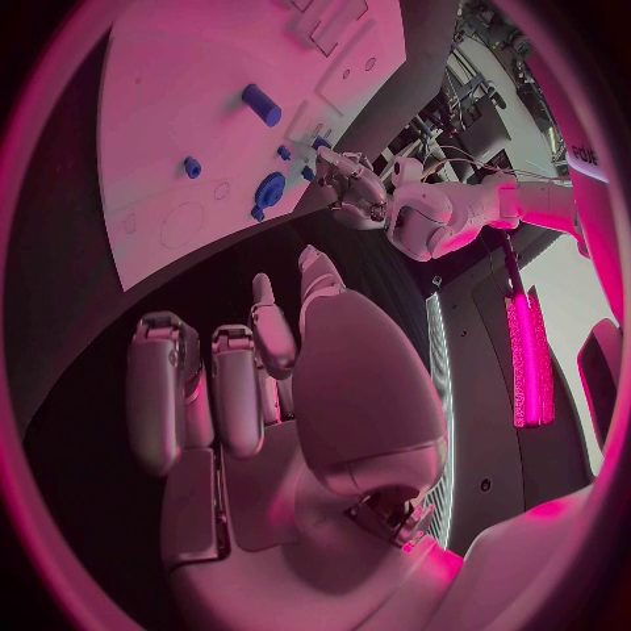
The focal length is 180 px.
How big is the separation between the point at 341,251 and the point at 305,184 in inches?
34.44

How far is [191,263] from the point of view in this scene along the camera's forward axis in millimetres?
248

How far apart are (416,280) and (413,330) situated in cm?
102.1

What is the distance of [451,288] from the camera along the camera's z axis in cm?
207.4

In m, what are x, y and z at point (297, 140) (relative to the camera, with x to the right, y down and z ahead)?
(-0.019, -0.203, 0.209)

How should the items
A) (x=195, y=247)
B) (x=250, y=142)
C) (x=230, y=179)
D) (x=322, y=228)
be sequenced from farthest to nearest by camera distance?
(x=322, y=228), (x=195, y=247), (x=230, y=179), (x=250, y=142)

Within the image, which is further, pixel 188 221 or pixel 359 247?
pixel 359 247

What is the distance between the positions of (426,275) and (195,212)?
2.810m

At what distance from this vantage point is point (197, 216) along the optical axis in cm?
18.5

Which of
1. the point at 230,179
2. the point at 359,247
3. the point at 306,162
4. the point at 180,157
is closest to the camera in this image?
the point at 180,157

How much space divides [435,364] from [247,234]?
6.298 ft

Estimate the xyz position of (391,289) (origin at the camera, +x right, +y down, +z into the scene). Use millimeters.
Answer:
(766, -191, 1577)

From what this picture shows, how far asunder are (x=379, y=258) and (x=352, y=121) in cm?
155.6

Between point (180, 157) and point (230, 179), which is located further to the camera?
point (230, 179)

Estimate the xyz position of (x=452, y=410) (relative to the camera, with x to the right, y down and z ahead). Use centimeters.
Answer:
(115.6, 62.6, 108.1)

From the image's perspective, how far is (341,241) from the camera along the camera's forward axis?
126.6 cm

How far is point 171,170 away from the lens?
4.03 inches

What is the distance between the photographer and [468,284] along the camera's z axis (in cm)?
184.1

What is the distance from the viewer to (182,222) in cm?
16.9

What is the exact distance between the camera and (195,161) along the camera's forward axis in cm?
10.9

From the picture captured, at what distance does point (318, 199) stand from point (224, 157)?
15.87 inches

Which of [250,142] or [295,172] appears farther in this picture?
[295,172]

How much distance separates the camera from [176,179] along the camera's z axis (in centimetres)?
11.3
